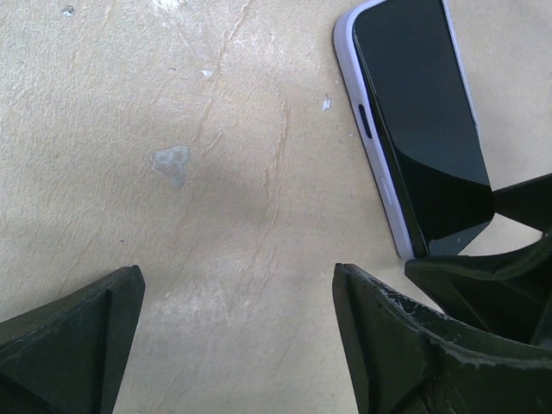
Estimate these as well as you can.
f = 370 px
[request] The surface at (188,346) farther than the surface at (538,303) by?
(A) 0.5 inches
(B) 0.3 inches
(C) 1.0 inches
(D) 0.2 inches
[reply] (C) 1.0 inches
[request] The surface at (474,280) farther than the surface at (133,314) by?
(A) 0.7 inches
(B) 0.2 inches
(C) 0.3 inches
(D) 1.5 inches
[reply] (D) 1.5 inches
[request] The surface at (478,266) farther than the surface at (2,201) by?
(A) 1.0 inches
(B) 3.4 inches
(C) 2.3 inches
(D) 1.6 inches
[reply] (D) 1.6 inches
